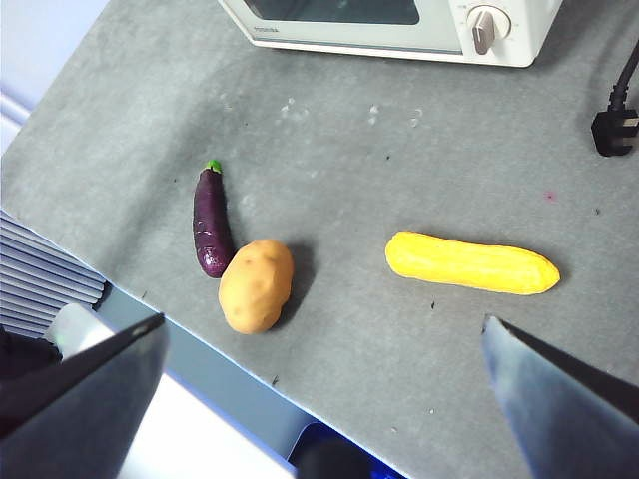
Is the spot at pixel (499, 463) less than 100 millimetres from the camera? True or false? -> false
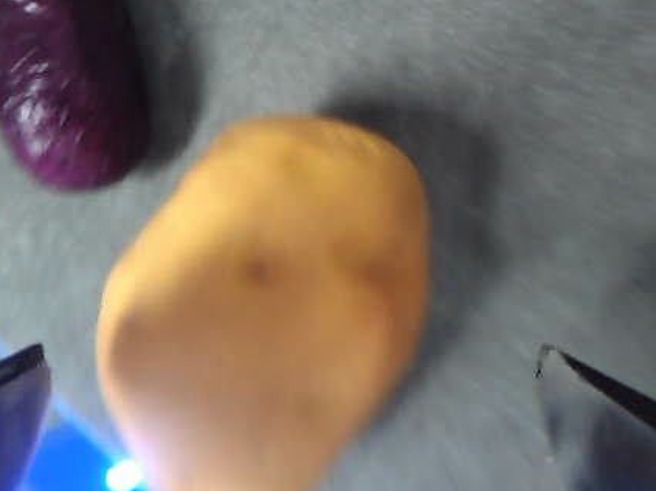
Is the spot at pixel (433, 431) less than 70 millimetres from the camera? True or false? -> false
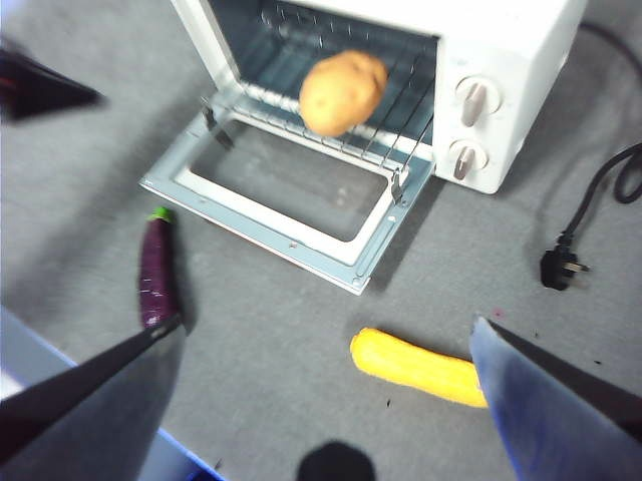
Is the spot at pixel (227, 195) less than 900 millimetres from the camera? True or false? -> true
